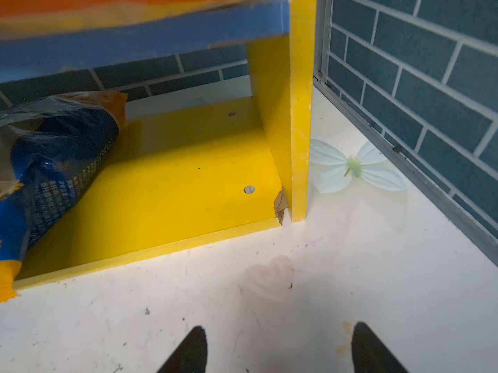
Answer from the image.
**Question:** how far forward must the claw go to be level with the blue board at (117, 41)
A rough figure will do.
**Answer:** 5 cm

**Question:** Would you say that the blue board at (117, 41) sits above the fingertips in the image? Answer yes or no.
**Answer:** yes

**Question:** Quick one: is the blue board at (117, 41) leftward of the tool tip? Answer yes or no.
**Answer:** yes

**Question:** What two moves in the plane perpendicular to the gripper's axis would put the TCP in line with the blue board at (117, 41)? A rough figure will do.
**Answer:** left by 6 cm and up by 10 cm

